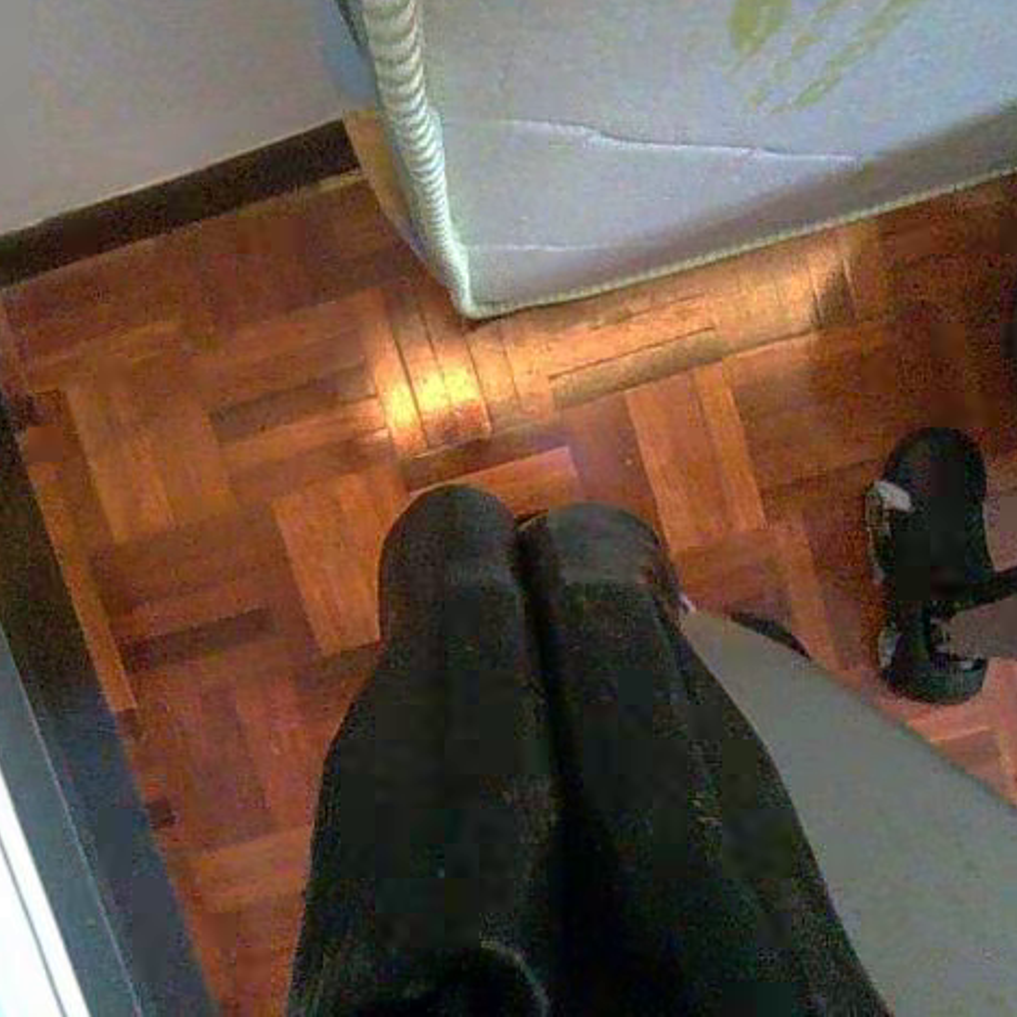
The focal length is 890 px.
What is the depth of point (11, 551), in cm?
62.8
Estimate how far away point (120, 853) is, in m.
0.648
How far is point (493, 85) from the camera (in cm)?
22.4
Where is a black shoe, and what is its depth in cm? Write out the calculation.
Pixel: (924, 508)
Opposite edges: (920, 432), (943, 703)
Size in pixels = √((943 − 920)² + (703 − 432)²) = 272 px
Real size ≈ 19.6 cm
Distance = focal length × real size / size in pixels = 890 × 19.6 / 272 = 64.1 cm
